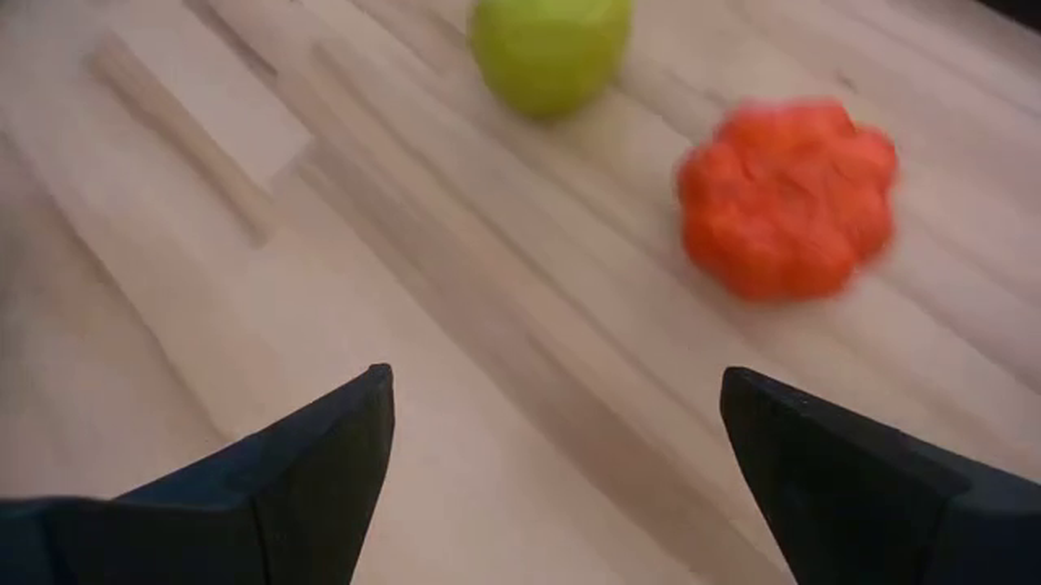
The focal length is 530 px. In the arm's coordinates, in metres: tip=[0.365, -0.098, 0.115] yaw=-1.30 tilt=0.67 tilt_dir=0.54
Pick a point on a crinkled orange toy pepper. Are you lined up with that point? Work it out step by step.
Crinkled orange toy pepper: at (786, 184)
Going straight down, the gripper lands at: (600, 419)
Offset right in the image ≈ 0.068 m
Offset up in the image ≈ 0.073 m
Image right, in the arm's axes = (cos(yaw), sin(yaw)) = (cos(-1.30), sin(-1.30)) = (0.267, -0.964)
Image up, in the arm's axes = (-sin(yaw), cos(yaw)) = (0.964, 0.267)
Move = offset right · image right + offset up · image up = 0.068 · (0.267, -0.964) + 0.073 · (0.964, 0.267) = (0.089, -0.046) m
New position = tip + move = (0.365, -0.098) + (0.089, -0.046) = (0.454, -0.144) m
Distance to move = √(0.089² + (-0.046)²) = 0.100 m
Lined up (within 0.02 m)? 0.100 ≥ 0.02, so no
